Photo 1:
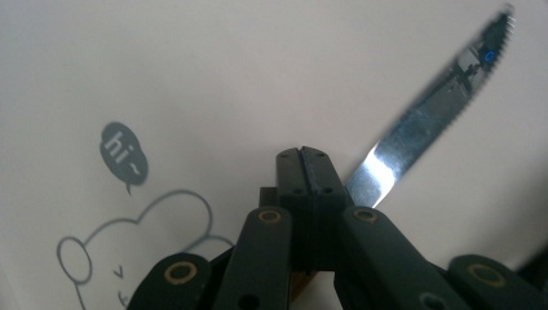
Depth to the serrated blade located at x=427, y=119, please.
0.110 meters
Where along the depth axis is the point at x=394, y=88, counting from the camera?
0.113 meters
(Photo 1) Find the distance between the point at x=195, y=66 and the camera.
0.128 meters
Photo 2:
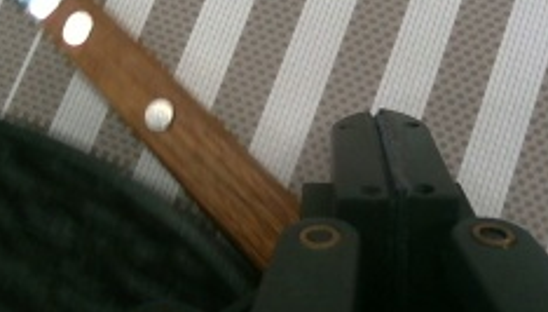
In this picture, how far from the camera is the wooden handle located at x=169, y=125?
0.094 meters
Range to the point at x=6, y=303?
0.104 meters
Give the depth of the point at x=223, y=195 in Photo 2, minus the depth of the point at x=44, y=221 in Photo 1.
-0.035 meters
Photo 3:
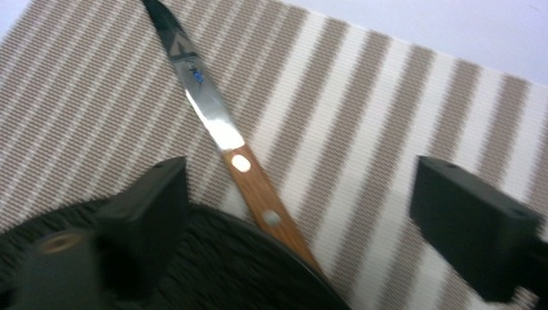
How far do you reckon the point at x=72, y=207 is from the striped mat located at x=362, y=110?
0.127 meters
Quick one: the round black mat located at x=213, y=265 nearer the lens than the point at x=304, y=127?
yes
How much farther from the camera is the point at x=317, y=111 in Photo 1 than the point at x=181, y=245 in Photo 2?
0.031 meters
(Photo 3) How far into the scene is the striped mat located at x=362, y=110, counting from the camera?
0.138 meters
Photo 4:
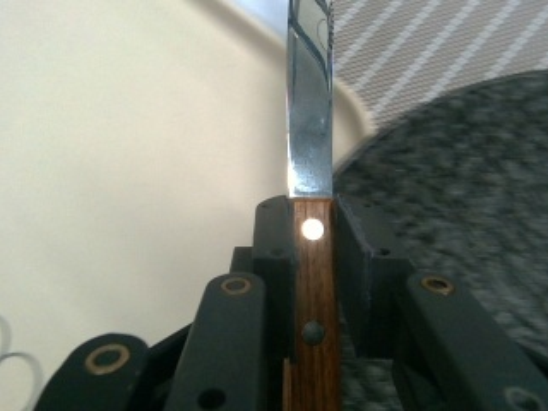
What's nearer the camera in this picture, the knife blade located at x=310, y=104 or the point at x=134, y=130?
the knife blade located at x=310, y=104
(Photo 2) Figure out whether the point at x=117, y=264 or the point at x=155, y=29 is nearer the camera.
the point at x=117, y=264
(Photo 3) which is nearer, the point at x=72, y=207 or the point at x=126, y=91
the point at x=72, y=207
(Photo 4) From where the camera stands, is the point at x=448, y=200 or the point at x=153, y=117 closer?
the point at x=448, y=200
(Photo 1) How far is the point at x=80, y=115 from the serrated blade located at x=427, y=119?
0.155 meters
